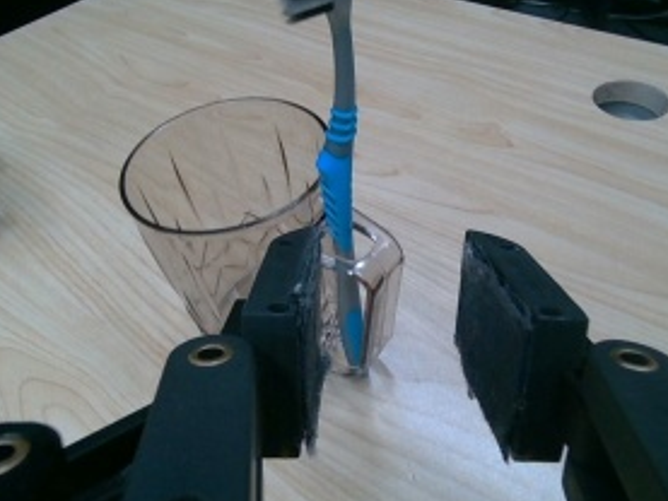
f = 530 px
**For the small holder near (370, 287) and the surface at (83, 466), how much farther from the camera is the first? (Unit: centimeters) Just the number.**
10.5

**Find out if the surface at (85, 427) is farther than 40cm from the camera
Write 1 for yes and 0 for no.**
0

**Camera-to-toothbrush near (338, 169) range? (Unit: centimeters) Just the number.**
15.7

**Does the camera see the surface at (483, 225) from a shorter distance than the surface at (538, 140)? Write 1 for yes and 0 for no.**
1

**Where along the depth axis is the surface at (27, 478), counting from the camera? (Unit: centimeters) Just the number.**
5.4

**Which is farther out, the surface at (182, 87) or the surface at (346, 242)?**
surface at (182, 87)

